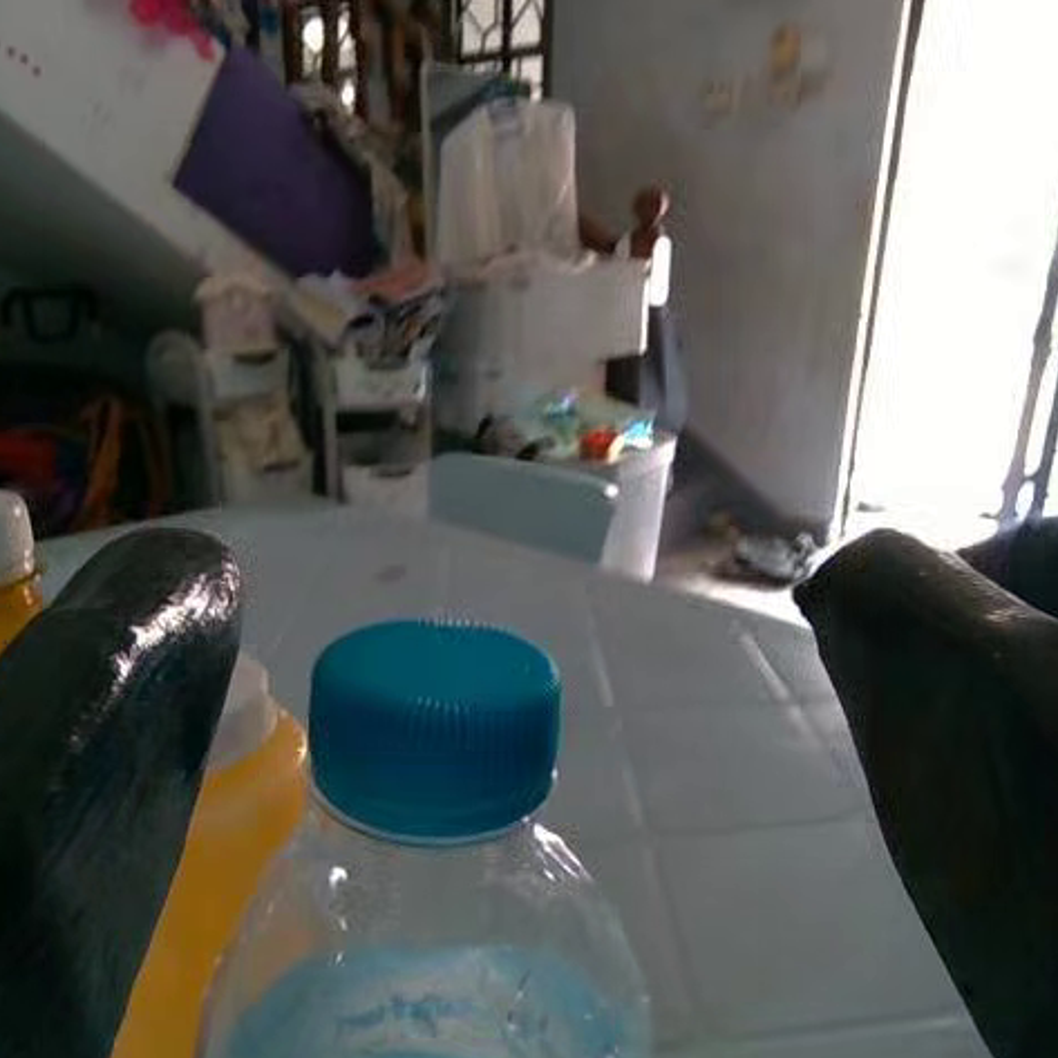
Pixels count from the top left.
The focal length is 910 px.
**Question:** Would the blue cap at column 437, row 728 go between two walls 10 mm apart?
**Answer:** No

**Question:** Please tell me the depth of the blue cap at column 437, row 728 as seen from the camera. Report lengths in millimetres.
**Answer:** 101 mm.

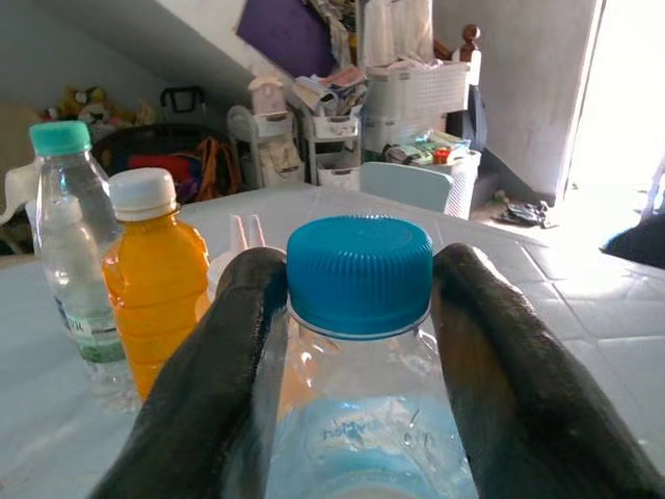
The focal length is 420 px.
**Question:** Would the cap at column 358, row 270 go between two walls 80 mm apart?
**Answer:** Yes

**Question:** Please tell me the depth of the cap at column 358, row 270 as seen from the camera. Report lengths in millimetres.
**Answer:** 84 mm.

